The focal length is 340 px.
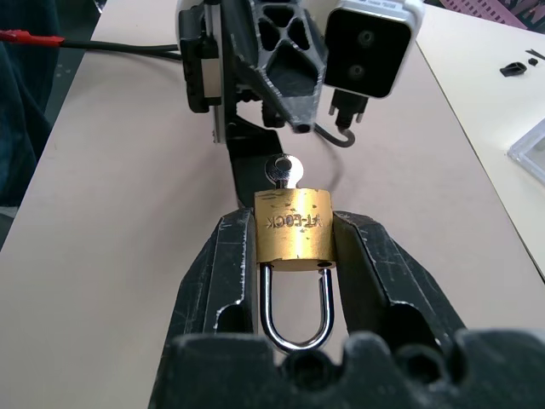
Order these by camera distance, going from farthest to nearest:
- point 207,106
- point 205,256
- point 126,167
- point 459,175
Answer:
1. point 459,175
2. point 126,167
3. point 207,106
4. point 205,256

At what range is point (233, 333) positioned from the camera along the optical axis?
2.40 inches

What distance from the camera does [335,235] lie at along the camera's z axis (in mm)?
101

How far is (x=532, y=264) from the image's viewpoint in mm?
277

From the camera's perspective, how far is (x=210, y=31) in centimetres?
14.5

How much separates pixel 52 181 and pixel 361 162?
23.8cm

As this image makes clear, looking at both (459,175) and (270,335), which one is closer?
(270,335)

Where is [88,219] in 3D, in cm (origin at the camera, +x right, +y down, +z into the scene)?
(-11.5, 1.0, 21.7)

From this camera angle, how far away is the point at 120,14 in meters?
0.343

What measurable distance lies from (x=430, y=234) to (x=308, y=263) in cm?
20.4

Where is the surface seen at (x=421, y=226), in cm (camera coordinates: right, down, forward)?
(12.4, 1.8, 26.9)

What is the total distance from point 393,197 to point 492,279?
0.097 m

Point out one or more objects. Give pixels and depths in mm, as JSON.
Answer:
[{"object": "key", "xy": [284, 171], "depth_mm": 116}, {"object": "brass padlock", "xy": [293, 228], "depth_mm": 99}]

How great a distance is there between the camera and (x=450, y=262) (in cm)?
25.6

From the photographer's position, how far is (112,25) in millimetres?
329

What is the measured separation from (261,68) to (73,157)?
0.655ft

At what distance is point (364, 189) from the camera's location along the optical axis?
0.275m

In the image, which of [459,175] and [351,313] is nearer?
[351,313]
